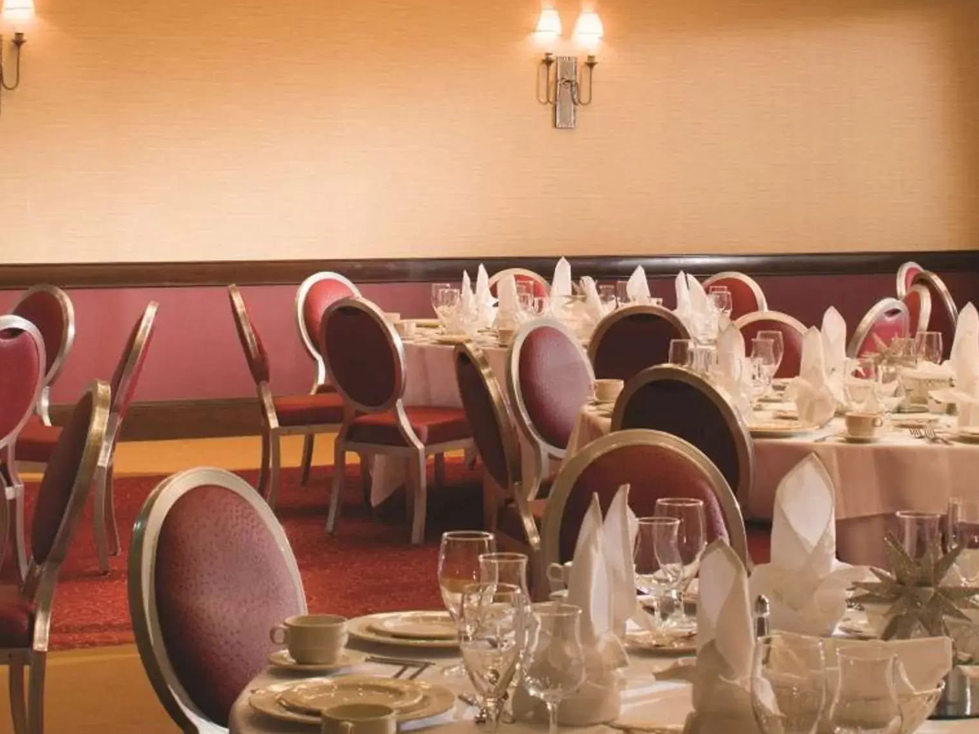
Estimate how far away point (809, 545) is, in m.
2.805
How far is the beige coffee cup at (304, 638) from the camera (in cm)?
278.9
